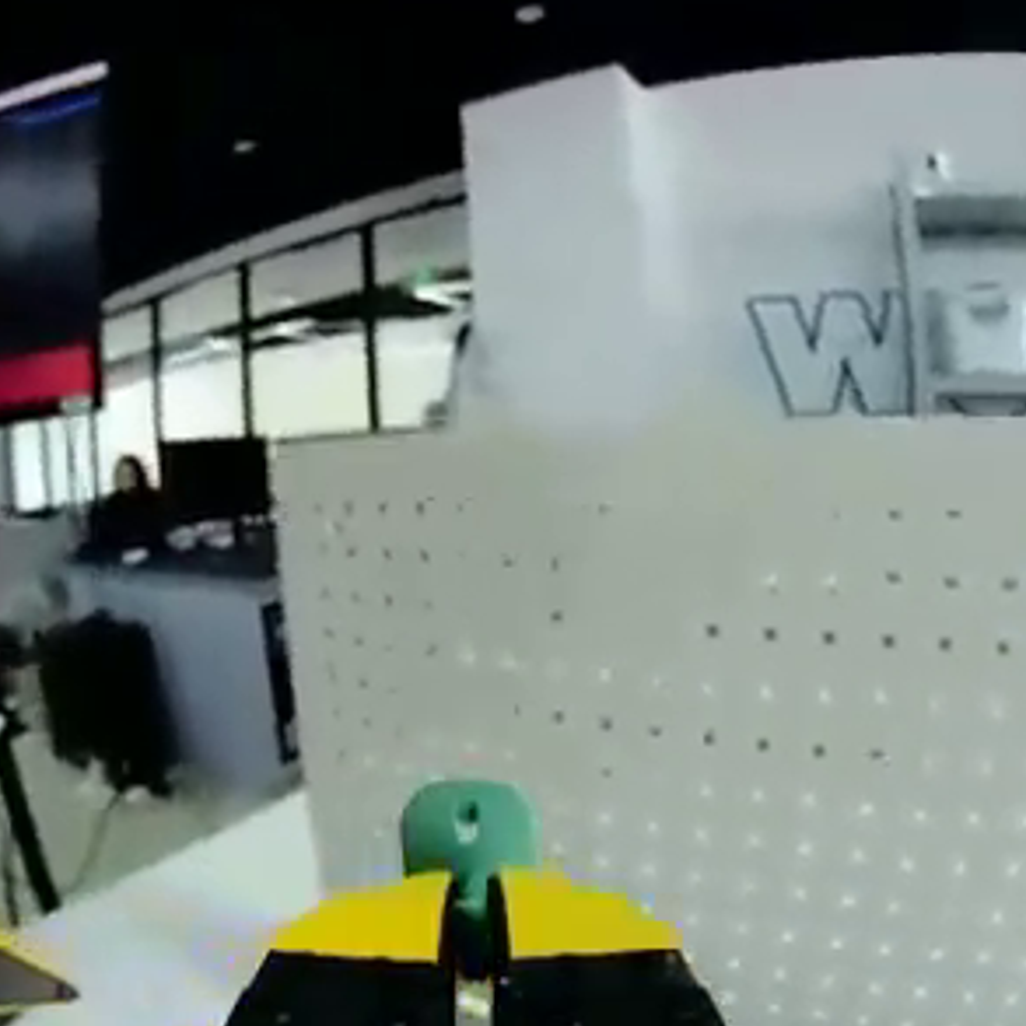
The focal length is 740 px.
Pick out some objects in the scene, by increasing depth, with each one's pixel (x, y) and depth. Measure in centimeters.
1. gray desk: [215, 635]; 233.7 cm
2. black office chair: [99, 684]; 240.3 cm
3. black computer monitor: [222, 477]; 303.7 cm

